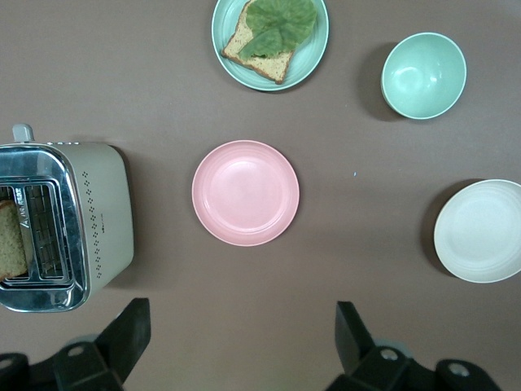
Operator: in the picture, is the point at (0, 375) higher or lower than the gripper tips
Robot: lower
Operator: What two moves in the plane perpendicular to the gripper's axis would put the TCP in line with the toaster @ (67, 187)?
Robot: left 263 millimeters / up 54 millimeters
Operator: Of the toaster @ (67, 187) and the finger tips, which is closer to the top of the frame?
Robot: the toaster @ (67, 187)
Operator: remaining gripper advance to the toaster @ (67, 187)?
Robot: 279 millimeters
